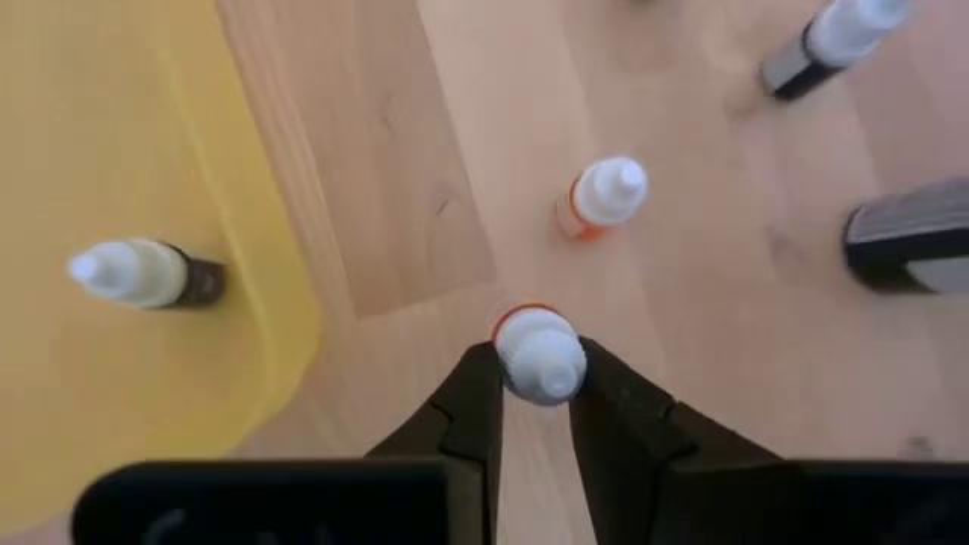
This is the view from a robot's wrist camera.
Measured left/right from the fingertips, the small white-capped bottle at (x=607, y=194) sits 0.02 meters right.
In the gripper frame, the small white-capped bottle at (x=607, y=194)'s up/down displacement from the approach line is 0.03 meters up.
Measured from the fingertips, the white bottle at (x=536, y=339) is 0.02 meters away.
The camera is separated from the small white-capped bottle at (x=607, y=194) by 0.12 meters.
